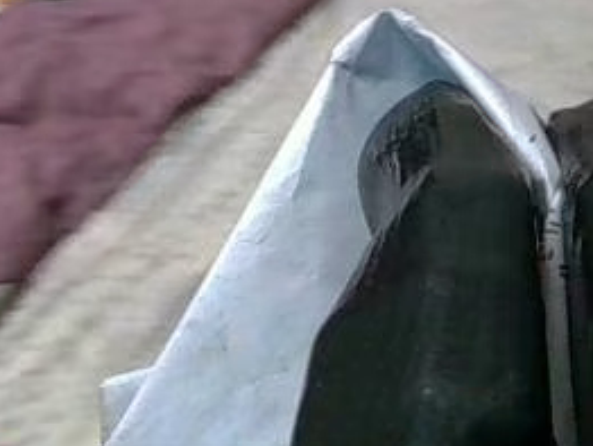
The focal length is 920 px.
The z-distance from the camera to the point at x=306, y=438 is 6.5 cm.
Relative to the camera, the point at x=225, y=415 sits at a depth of 10.1 cm.
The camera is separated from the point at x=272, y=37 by 78.2 cm.
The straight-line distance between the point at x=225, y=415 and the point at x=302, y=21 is 72.8 cm.
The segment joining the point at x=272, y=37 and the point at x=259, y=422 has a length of 70.4 cm.
